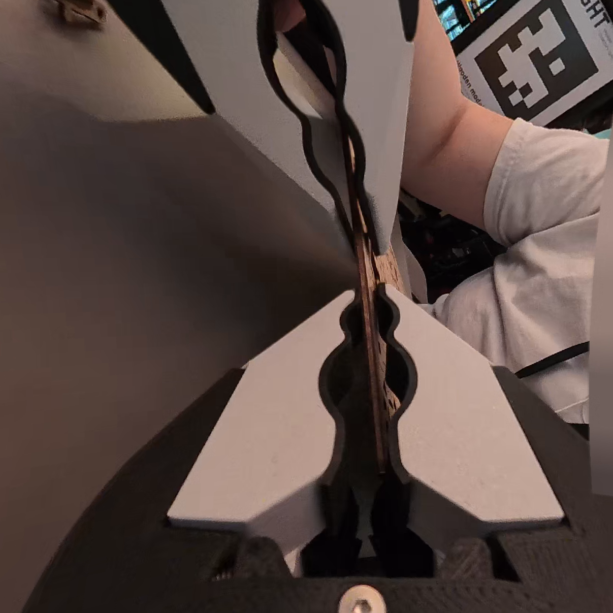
**Camera distance of the surface at (392, 141)? (in centimeters)**
12.7

**For this image, determine the depth of the surface at (547, 394). (in centimeters)**
30.2

**what depth is the surface at (69, 198) at
(in centimeters)**
15.3

**From the camera, how far is the surface at (236, 434)? (in centimeters)**
8.1

**Estimate depth: the surface at (537, 130). (in centimeters)**
34.0

**How far apart, point to point, are the surface at (553, 370) and the surface at (537, 130)? (in centimeters)**
21.2

